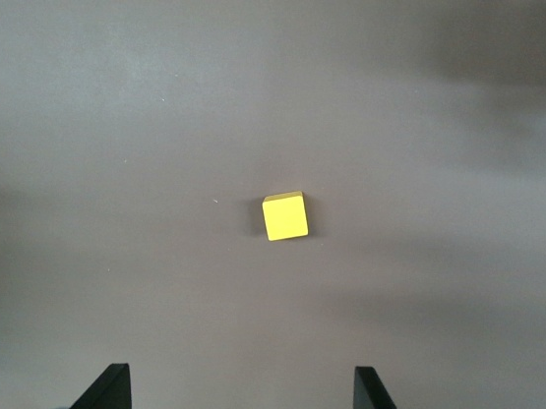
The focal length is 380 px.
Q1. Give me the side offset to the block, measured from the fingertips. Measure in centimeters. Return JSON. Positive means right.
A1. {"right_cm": 3.0}

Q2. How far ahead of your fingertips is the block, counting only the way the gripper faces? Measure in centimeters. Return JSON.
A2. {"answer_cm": 30.1}

